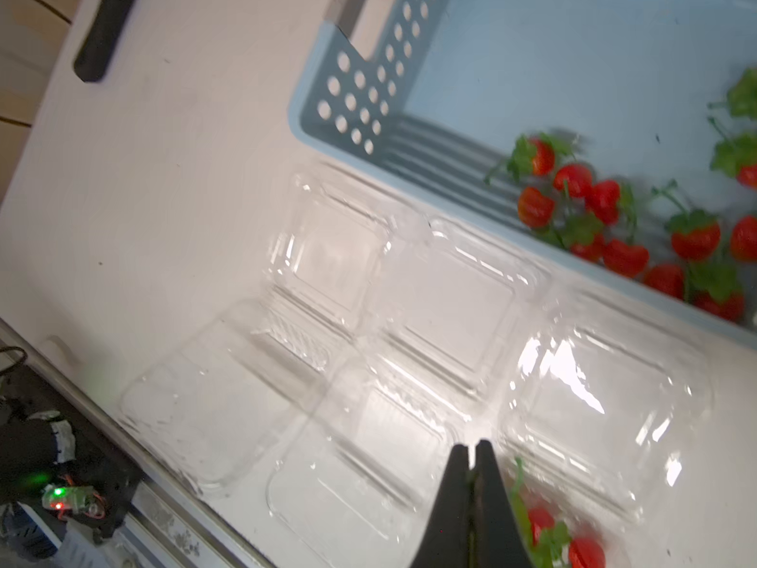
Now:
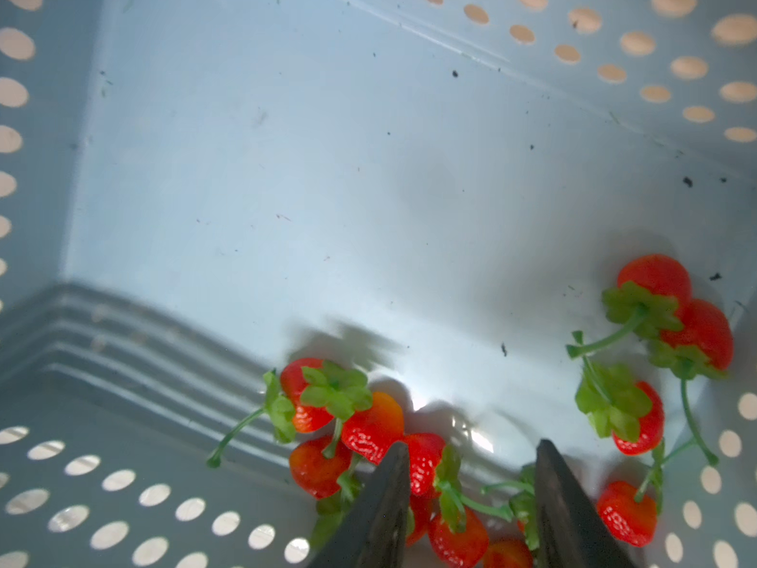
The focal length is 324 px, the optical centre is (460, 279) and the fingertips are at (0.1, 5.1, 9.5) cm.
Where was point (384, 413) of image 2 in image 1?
[581, 172]
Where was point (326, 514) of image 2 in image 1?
[538, 236]
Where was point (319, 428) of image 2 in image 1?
[543, 173]
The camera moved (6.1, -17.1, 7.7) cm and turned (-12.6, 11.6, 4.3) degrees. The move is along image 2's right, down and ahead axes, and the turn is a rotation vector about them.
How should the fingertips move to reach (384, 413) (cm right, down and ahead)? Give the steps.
Match in image 1: (581, 172)
Lens distortion: small
Without the rotation = (581, 172) rotated by (12.6, -11.6, -4.3) degrees = (508, 87)
Disparity in y = 87 - 413 = -326 px
Pixels from centre = 87 - 279 = -192 px
Depth = (focal length * move down - pixels from centre * move ahead) / disparity = (324 * (-17.1) - (-192) * 7.7) / (-326) = (-5540.4 - (-1478.4)) / (-326) = -4062 / (-326) = 12.5 cm
Right of the camera: about -3.0 cm
Down from the camera: about 4.8 cm
Offset = (right, down, depth) - fingertips = (-3.0, 4.8, 12.5) - (0.1, 5.1, 9.5) = (-3.1, -0.3, 3.0) cm
Is that point where the fingertips would close? no
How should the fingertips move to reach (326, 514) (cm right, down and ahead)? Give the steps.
Match in image 1: (538, 236)
Lens distortion: small
Without the rotation = (538, 236) rotated by (12.6, -11.6, -4.3) degrees = (467, 159)
Disparity in y = 159 - 514 = -355 px
Pixels from centre = 159 - 279 = -120 px
Depth = (focal length * move down - pixels from centre * move ahead) / disparity = (324 * (-17.1) - (-120) * 7.7) / (-355) = (-5540.4 - (-924)) / (-355) = -4616.4 / (-355) = 13.0 cm
Right of the camera: about -5.4 cm
Down from the camera: about 8.8 cm
Offset = (right, down, depth) - fingertips = (-5.4, 8.8, 13.0) - (0.1, 5.1, 9.5) = (-5.5, 3.7, 3.5) cm
Is that point where the fingertips would close? no
